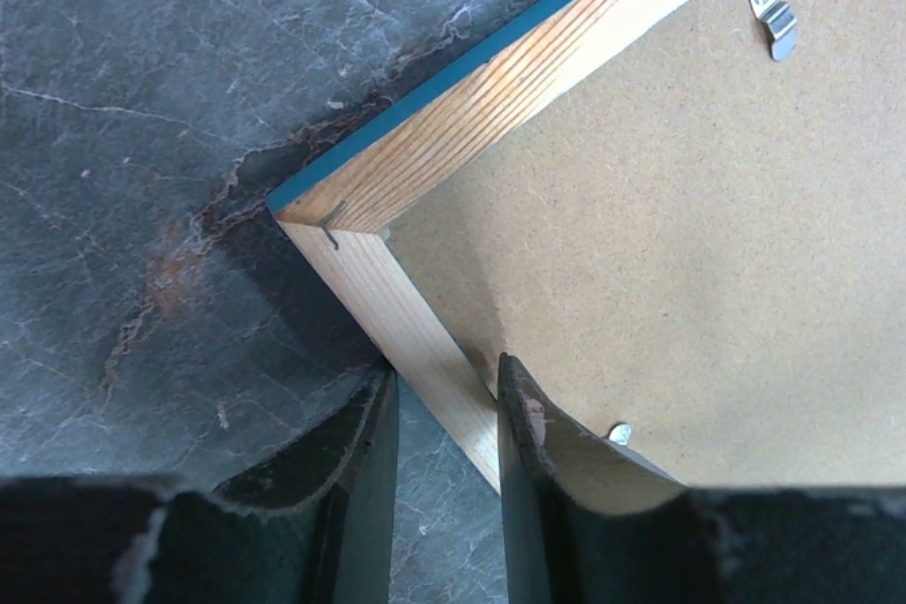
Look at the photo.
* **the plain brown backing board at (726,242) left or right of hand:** Right
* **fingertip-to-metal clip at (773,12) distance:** 12.4 centimeters
